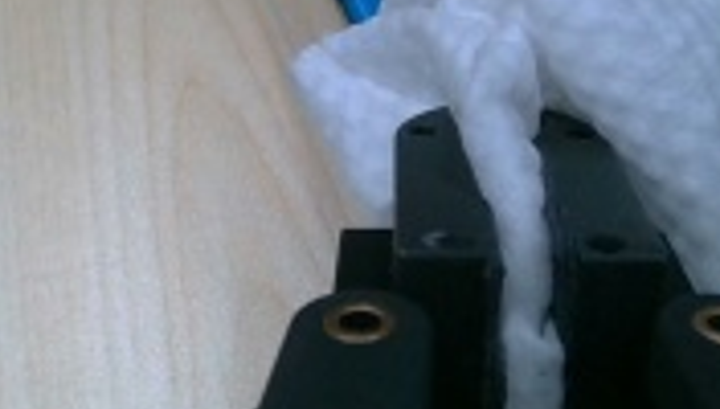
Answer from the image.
(1) How far away does pixel (472, 292) sit from the point where this was shot?
Options: 0.025 metres | 0.043 metres | 0.073 metres
Solution: 0.073 metres
(2) How much depth separates pixel (472, 325) from pixel (59, 116)?
Options: 0.180 metres | 0.085 metres
Solution: 0.085 metres
(3) Assess if pixel (398, 67) is at a larger distance from the camera than pixel (615, 341).
Options: No | Yes
Solution: Yes
(4) Depth of the crinkly white wipe @ (619, 30) from the viewer?
Options: 0.045 metres | 0.087 metres | 0.324 metres | 0.167 metres
Solution: 0.087 metres
